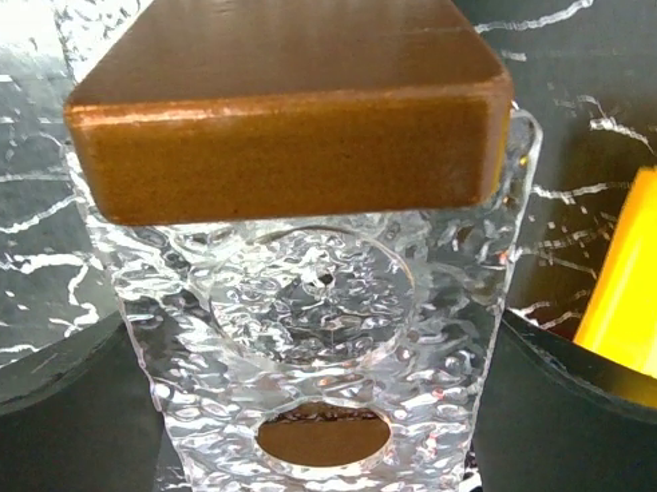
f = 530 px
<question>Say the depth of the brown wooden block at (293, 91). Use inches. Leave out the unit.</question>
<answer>2.5</answer>
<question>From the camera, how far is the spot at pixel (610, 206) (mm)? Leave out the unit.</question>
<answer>228</answer>
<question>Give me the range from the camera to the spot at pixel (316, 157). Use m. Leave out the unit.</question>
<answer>0.067</answer>
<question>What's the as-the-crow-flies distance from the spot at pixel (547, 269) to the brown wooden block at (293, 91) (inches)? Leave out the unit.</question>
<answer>8.3</answer>
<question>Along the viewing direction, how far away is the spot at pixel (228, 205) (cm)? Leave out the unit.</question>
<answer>7.1</answer>
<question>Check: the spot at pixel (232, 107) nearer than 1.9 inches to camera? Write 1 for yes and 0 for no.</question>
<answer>0</answer>
